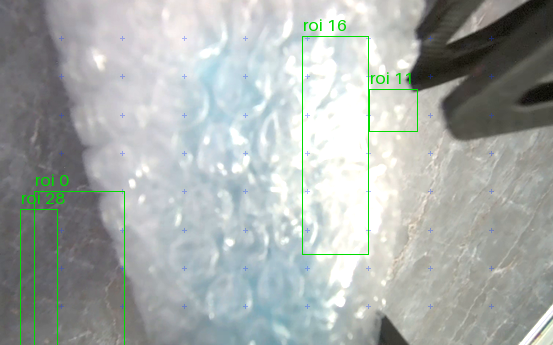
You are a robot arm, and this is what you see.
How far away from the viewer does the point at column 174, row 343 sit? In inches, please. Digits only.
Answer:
2.7
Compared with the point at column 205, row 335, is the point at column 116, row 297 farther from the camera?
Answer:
yep
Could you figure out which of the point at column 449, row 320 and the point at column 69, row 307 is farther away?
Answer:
point at column 449, row 320
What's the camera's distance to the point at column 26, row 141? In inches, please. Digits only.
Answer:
3.4
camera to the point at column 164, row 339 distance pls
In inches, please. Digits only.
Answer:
2.7
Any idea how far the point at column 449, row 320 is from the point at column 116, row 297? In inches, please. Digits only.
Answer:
8.3
